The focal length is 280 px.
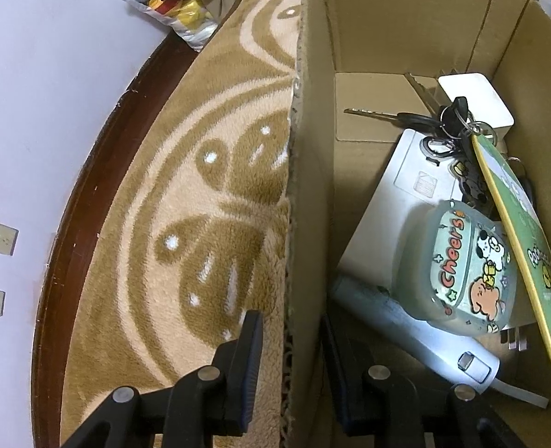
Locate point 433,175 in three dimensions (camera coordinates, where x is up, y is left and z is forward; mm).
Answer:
(29, -89, 143)

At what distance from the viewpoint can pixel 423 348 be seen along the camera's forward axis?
0.120m

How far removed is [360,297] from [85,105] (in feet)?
3.354

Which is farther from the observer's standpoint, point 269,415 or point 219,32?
point 219,32

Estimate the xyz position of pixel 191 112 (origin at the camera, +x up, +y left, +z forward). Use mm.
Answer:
(111, 84, 259)

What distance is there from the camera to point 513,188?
0.117 m

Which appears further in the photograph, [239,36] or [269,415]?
[239,36]

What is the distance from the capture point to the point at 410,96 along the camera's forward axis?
7.25 inches

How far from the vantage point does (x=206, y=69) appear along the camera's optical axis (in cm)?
28.0

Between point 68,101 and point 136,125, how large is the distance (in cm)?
30.8

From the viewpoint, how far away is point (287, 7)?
28.6cm

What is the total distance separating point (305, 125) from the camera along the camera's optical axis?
83 mm

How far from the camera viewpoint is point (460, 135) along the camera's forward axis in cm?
14.2

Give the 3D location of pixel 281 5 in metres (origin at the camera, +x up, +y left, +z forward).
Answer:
(0.287, -0.002, 0.293)

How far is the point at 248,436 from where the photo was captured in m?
0.149

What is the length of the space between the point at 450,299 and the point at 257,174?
16.3cm

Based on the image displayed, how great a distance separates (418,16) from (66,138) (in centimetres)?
99.3

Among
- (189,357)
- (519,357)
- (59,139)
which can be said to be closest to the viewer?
(519,357)

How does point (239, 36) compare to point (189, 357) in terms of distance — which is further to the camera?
point (239, 36)

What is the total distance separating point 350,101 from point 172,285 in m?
0.195

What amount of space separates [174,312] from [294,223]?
0.167m

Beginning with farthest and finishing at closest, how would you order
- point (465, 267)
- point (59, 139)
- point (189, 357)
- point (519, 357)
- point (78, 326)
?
point (59, 139) > point (78, 326) > point (189, 357) > point (519, 357) > point (465, 267)

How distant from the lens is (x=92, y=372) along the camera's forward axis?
0.673 ft
